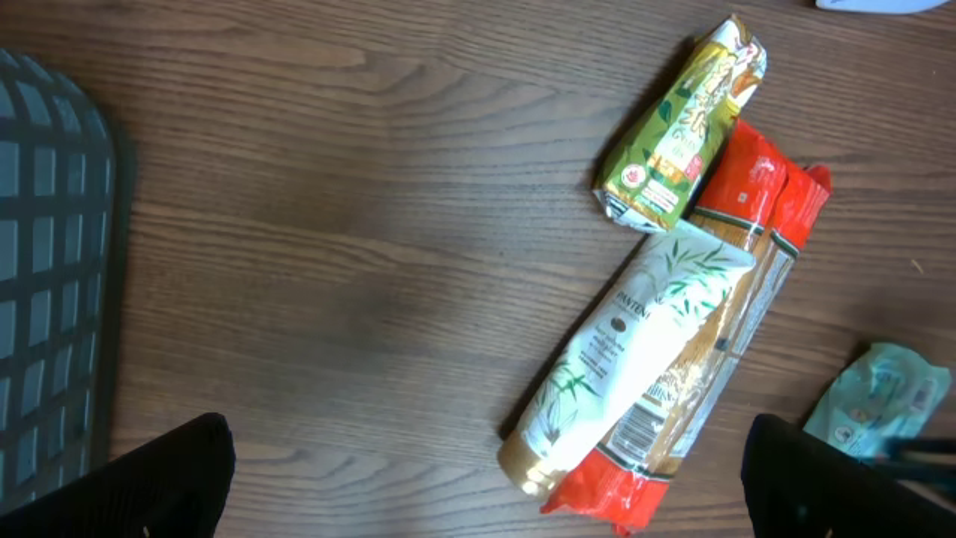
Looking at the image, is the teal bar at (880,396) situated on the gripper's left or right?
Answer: right
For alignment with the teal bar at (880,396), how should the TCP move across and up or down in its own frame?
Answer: right: 0.304 metres; down: 0.174 metres
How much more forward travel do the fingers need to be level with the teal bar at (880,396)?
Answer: 0.215 metres
